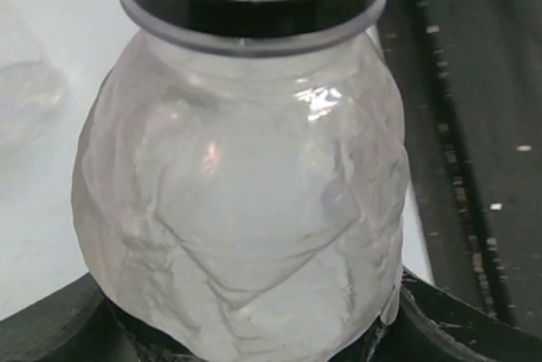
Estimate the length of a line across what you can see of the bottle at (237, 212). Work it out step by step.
Physical size ≈ 5.5 cm
Edges: (72, 206), (401, 219)
Apparent size = sqrt((401 - 72)^2 + (219 - 206)^2) = 329 px
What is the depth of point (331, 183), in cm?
7.4
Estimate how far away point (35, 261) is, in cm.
29.9
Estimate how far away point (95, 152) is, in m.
0.08
